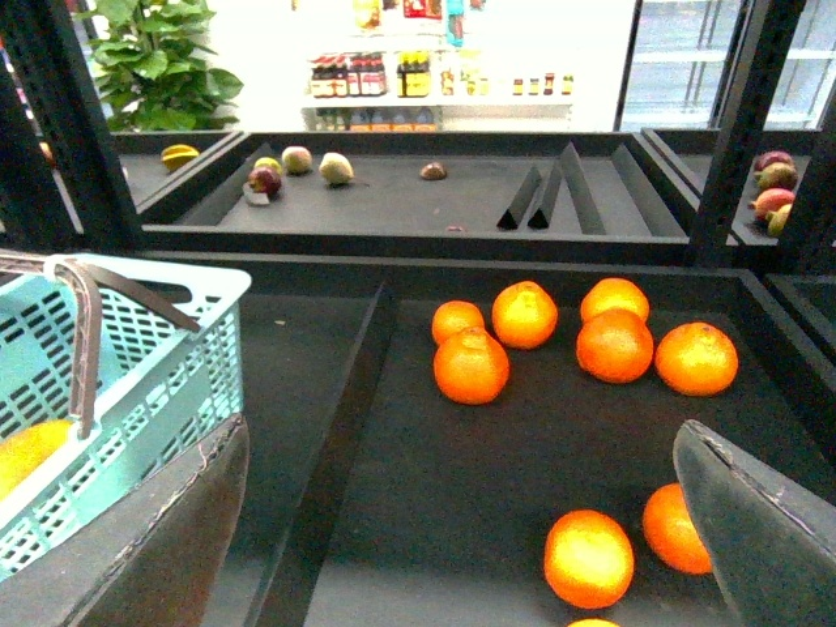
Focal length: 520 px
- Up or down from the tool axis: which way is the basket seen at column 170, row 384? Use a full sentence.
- In the gripper's frame, pointing straight at the basket seen at column 170, row 384 requires the gripper to move down.
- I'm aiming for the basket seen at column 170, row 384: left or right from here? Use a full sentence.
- To reach the basket, the hand has to go left.
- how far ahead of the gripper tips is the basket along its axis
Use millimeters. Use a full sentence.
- Ignoring sideways offset, the basket is ahead of the fingertips along the gripper's pointing direction by 302 mm.
